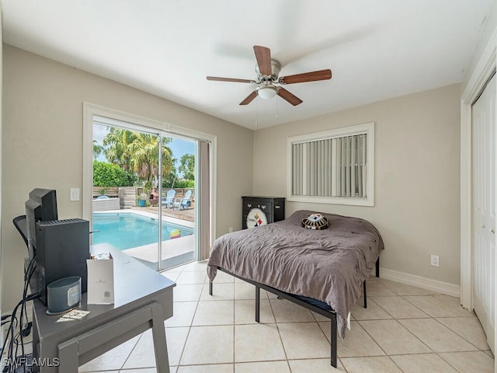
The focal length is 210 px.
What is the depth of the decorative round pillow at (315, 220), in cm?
290.6
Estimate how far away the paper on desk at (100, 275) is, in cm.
91.4
